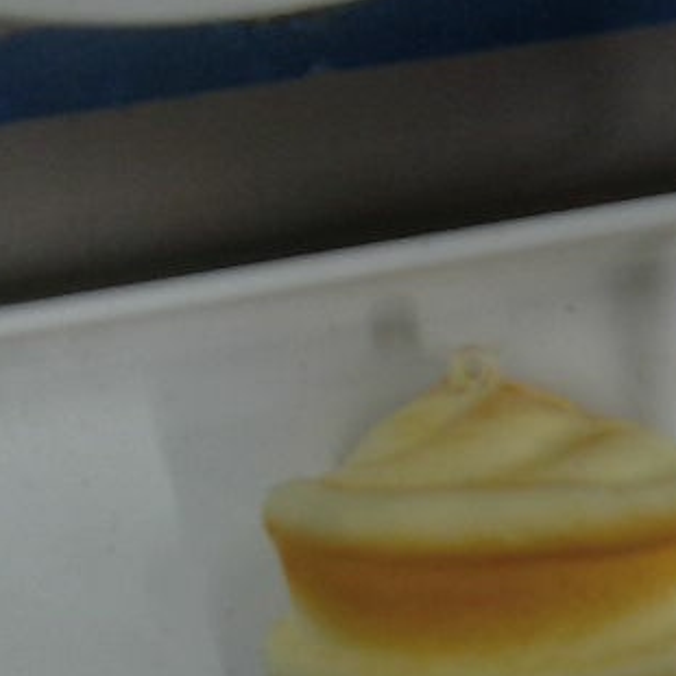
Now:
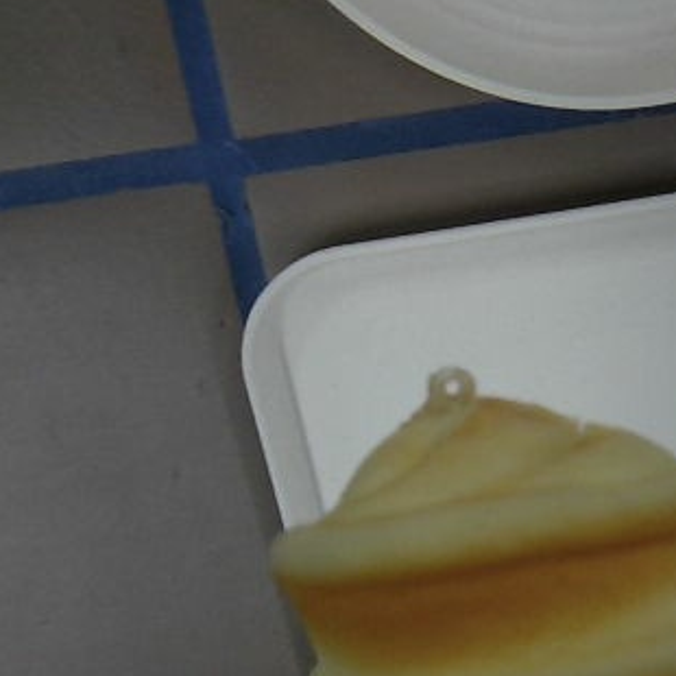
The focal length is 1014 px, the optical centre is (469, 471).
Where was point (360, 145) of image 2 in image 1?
out of view
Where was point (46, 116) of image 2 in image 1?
out of view
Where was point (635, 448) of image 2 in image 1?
moved
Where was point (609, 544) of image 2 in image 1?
moved
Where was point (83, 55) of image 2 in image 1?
out of view
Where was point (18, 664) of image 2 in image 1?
out of view
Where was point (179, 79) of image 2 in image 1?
out of view
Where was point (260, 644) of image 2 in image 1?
out of view
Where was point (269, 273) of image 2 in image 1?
out of view
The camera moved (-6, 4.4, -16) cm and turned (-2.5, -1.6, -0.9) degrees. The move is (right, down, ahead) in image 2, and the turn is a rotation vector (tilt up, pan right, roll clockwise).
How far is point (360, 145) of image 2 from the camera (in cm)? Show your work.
In image 1: out of view, so can't triangulate
Depth ~ 28.2 cm
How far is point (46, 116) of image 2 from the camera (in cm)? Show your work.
In image 1: out of view, so can't triangulate
Depth ~ 27.7 cm
